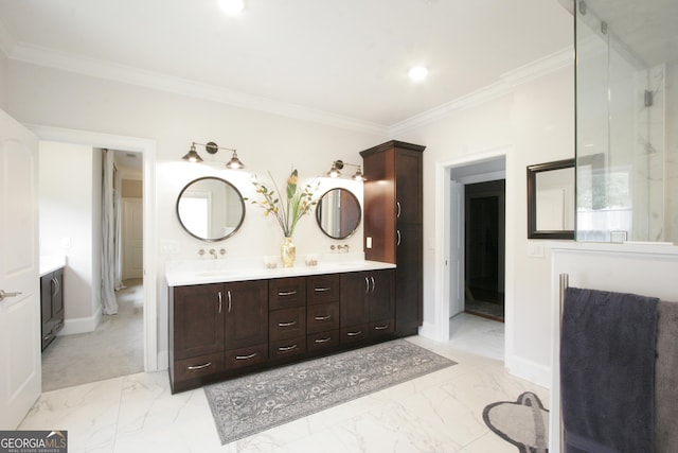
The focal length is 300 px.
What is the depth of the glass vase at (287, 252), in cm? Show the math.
Edges: (288, 237), (288, 267)
Actual size ≈ 33.5 cm
Apparent size = 267 − 237 = 30 px
Depth = focal length × actual size ÷ apparent size = 300 × 33.5 ÷ 30 = 335.0 cm
